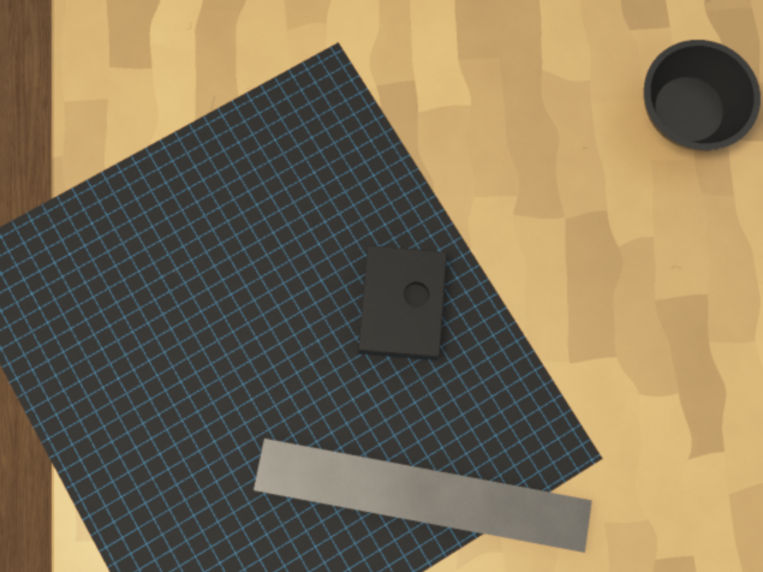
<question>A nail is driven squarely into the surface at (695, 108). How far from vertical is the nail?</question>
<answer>0 degrees</answer>
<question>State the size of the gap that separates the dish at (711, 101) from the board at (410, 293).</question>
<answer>154 mm</answer>
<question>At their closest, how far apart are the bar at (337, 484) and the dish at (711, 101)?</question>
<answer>226 mm</answer>
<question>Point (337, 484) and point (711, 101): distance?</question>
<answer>347 mm</answer>
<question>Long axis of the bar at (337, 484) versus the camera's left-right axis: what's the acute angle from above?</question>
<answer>10 degrees</answer>
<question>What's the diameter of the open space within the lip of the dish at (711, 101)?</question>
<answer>66 mm</answer>
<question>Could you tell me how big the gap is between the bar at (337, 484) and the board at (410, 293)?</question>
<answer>62 mm</answer>
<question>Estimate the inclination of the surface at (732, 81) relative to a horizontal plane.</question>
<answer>66 degrees</answer>
